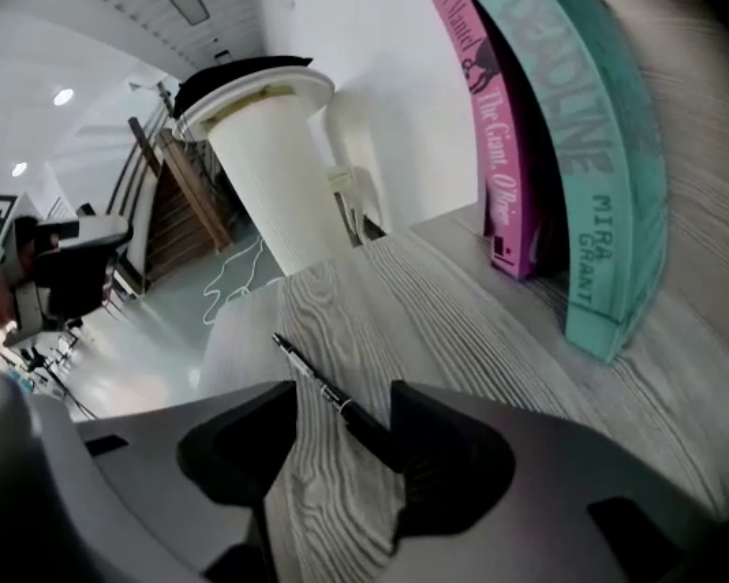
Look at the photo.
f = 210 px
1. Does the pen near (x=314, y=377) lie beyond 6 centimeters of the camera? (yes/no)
yes
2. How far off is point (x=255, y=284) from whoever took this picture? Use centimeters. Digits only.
109.9
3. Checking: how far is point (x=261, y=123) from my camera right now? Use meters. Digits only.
0.362
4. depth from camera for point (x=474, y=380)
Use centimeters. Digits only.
11.1
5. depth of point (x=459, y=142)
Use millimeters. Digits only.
309
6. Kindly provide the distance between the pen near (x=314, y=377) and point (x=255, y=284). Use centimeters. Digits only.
113.5
